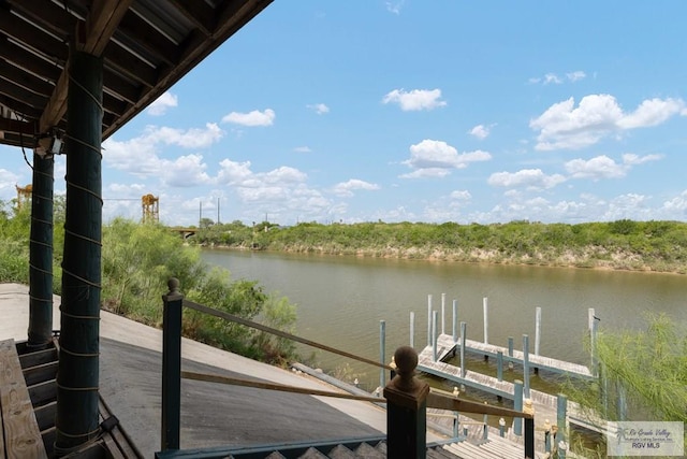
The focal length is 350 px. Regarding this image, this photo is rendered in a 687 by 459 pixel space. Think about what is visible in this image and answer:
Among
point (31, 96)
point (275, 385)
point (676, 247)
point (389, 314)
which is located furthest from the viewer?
point (676, 247)

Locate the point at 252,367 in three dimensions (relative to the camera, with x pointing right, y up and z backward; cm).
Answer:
(-150, -227, -583)

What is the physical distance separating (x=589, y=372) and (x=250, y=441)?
31.0 ft

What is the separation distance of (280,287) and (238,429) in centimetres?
1538

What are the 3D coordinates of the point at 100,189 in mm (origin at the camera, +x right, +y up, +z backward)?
(-1194, 195, -1729)

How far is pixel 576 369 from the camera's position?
29.4 ft

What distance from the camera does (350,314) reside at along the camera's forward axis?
13.2 meters

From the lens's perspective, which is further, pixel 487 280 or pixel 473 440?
pixel 487 280

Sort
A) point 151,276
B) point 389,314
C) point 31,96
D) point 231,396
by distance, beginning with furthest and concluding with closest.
point 389,314 → point 151,276 → point 231,396 → point 31,96

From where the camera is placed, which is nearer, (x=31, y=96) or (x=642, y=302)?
(x=31, y=96)

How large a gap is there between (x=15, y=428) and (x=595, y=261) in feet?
113

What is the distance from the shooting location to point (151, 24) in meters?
1.71

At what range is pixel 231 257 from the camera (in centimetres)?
3009

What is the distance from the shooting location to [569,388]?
7.32 meters

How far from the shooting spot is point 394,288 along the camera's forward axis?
58.9ft

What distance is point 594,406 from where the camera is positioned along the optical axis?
6496 millimetres

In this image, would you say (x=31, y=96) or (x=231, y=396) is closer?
(x=31, y=96)

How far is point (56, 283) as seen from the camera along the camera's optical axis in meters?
6.86

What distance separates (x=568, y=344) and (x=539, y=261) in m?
21.7

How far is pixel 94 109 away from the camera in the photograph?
1.67 meters

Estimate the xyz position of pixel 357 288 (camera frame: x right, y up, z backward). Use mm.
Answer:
(730, -2973, -17734)

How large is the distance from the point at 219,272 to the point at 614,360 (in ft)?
30.9

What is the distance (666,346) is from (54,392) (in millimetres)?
8061
